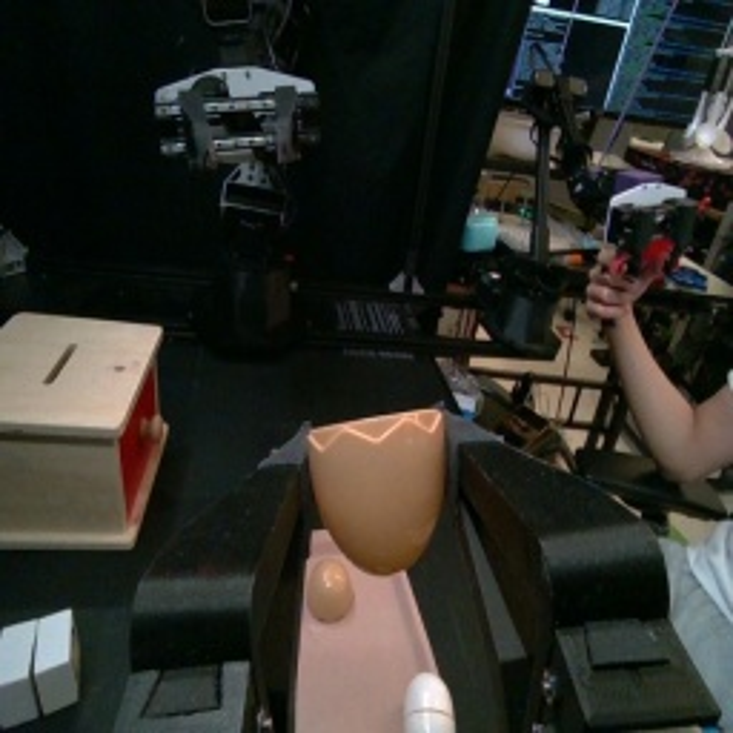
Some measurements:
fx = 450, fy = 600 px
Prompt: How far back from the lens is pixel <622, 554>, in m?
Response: Looks like 0.074 metres.

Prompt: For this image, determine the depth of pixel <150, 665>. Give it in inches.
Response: I'd estimate 2.7 inches.

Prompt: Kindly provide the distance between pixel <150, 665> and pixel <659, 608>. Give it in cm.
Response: I'd say 8.2 centimetres.

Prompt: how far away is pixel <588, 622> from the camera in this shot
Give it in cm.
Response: About 7.2 centimetres from the camera.

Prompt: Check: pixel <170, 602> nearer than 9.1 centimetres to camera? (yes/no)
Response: yes

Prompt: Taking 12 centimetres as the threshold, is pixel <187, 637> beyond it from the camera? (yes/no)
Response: no

